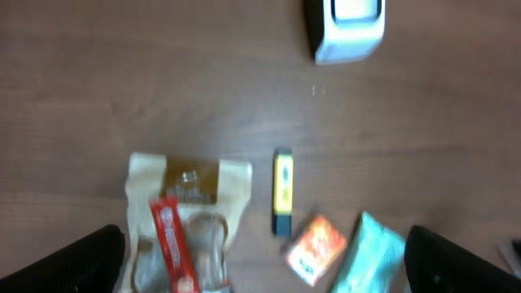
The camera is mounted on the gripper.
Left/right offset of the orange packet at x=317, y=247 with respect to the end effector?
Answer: Right: 75 mm
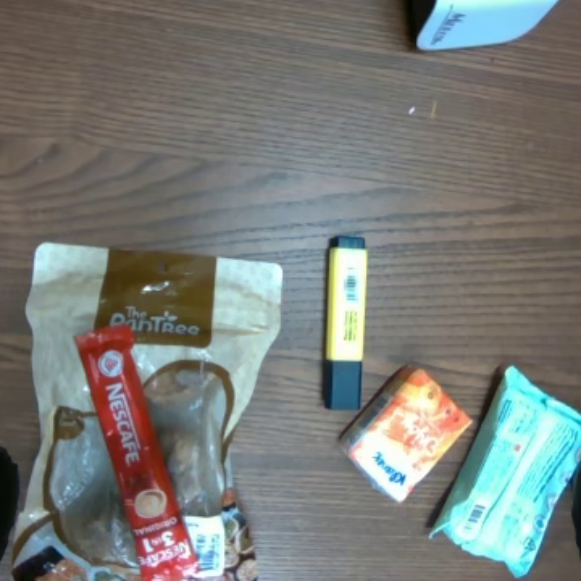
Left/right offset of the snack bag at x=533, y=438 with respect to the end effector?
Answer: Right: 170 mm
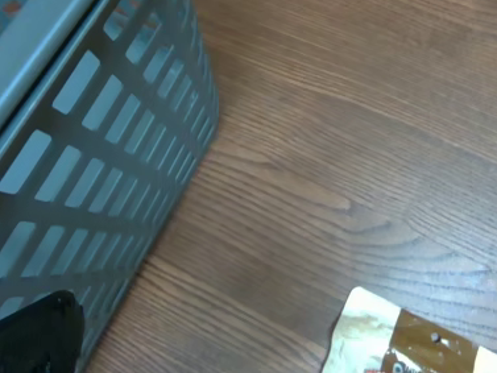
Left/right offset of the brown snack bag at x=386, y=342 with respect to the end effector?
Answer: Right: 67 mm
